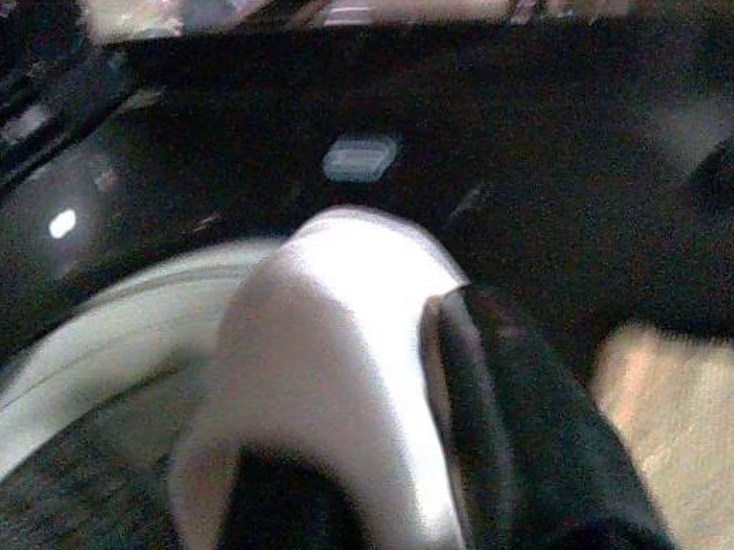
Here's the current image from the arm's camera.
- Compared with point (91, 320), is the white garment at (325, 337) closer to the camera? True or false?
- True
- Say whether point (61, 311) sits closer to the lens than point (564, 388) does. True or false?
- False
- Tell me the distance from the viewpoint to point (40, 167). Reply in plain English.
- Measured from the camera, point (40, 167) is 37.0 cm away.
